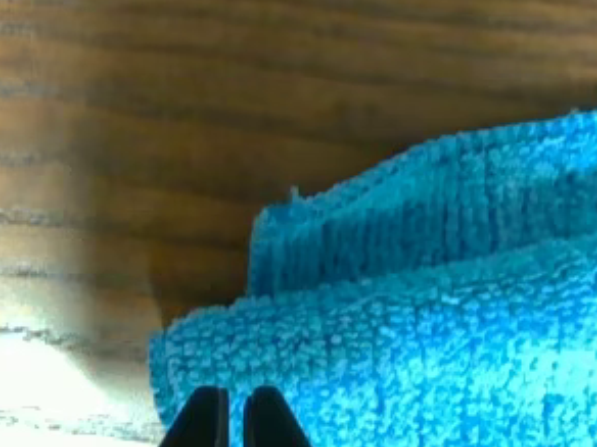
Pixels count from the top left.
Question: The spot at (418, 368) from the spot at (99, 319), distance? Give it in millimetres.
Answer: Taking depth into account, the spot at (418, 368) and the spot at (99, 319) are 57 mm apart.

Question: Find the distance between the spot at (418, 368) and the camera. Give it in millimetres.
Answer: The camera's distance to the spot at (418, 368) comes out to 109 mm.

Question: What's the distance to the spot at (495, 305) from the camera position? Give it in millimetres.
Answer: The spot at (495, 305) sits 109 mm from the camera.

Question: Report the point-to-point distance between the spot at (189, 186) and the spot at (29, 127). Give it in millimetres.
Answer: Taking depth into account, the spot at (189, 186) and the spot at (29, 127) are 30 mm apart.

